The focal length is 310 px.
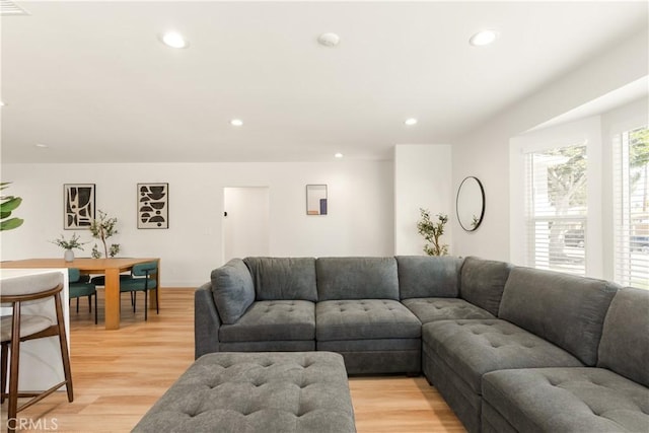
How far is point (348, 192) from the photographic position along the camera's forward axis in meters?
6.07

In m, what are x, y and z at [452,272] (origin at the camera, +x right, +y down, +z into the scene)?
(1.32, 0.57, 3.17)

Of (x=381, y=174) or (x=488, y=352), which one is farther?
(x=381, y=174)

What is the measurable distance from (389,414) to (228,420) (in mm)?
1229

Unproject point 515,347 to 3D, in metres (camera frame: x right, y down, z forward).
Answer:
(1.13, 0.77, 1.83)

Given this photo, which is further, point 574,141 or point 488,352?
point 574,141

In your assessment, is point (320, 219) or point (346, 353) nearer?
point (346, 353)

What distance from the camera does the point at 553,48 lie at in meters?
2.15

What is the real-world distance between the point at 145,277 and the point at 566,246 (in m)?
4.97

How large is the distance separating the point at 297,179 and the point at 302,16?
4316mm

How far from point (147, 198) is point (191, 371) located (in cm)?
539

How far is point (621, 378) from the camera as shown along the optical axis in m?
1.49

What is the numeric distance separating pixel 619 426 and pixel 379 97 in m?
2.73

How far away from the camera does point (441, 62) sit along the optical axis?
2320 millimetres

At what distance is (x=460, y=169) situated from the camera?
15.2 ft

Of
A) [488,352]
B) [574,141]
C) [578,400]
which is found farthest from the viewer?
[574,141]

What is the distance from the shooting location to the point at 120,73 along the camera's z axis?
245 centimetres

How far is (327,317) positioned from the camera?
2535mm

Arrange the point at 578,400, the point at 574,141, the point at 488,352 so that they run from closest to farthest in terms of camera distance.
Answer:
the point at 578,400 → the point at 488,352 → the point at 574,141

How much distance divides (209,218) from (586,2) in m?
5.88

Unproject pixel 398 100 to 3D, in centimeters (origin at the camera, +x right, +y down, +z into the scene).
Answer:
(73, -115, 307)

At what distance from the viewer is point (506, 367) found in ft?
5.43

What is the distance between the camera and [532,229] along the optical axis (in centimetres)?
338
